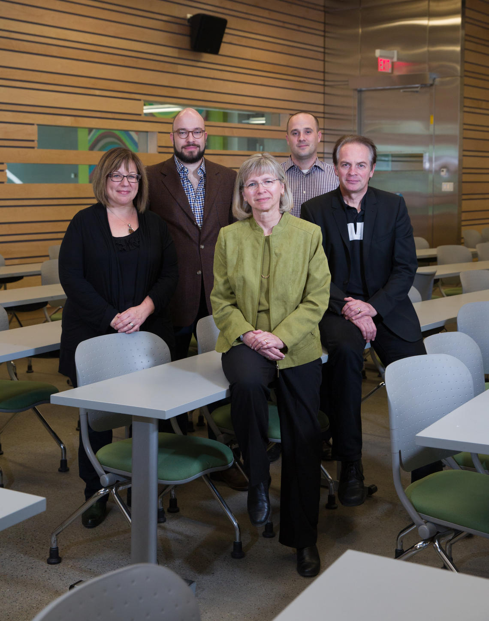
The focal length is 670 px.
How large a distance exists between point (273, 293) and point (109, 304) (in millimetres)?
975

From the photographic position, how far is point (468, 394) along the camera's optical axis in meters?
2.69

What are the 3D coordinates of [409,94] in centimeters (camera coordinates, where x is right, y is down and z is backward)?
(267, -350, -1085)

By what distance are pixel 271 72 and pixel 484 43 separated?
12.8 ft

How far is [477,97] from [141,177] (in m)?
9.58

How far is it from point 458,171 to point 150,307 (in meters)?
8.55

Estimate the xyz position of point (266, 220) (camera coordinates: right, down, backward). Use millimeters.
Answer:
(99, -415, -3076)

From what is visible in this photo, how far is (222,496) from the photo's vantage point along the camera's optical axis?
3.71m

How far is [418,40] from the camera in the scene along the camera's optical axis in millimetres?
10570

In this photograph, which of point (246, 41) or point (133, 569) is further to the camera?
point (246, 41)

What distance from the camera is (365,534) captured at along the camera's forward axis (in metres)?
3.23

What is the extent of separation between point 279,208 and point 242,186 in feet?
0.66

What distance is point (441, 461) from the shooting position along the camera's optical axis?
3.03 m

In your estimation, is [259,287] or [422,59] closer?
[259,287]

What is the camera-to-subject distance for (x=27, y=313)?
8188mm

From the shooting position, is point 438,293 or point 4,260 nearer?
point 4,260

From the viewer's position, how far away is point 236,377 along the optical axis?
2770 mm

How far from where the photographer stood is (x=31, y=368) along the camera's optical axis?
6.39 metres

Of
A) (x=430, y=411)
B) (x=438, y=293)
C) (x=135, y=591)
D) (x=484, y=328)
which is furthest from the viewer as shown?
(x=438, y=293)

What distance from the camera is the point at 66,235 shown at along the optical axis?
3.55 meters

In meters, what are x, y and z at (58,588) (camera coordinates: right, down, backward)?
(-0.77, 1.16, -2.80)

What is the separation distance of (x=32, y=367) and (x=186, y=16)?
5.53m

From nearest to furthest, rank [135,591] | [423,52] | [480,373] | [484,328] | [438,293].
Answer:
[135,591] < [480,373] < [484,328] < [438,293] < [423,52]
